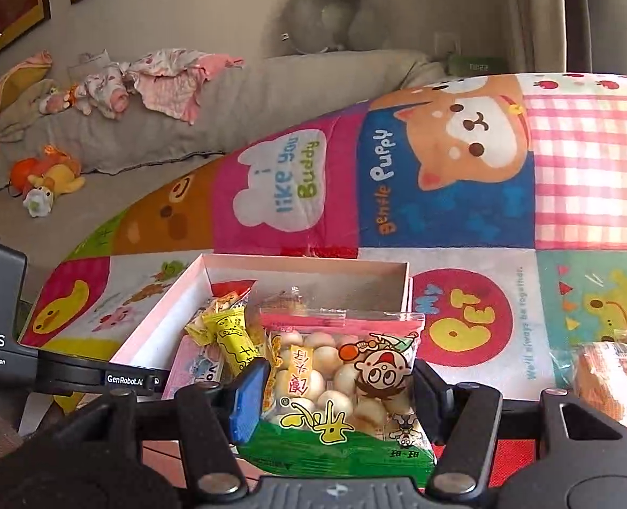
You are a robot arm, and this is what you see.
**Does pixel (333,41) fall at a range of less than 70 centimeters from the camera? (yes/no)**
no

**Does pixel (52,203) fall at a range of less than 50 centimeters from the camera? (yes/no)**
no

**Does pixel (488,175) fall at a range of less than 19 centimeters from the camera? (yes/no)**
no

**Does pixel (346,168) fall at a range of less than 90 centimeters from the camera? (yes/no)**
yes

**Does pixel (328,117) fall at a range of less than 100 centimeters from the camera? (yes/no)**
yes

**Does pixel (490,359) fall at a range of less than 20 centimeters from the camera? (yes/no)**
no

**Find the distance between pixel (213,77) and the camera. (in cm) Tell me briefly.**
110.6 centimeters or so.

